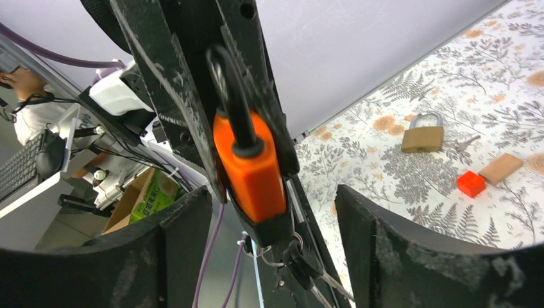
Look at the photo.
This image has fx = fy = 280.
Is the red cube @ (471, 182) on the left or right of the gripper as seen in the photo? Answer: right
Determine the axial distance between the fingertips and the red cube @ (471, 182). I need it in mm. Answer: 144 mm
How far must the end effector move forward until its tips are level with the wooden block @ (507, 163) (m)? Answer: 0.165 m
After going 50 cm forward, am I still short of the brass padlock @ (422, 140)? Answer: nope
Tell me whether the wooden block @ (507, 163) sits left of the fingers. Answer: nope
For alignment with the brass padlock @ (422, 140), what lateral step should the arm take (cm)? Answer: right by 26.8 cm
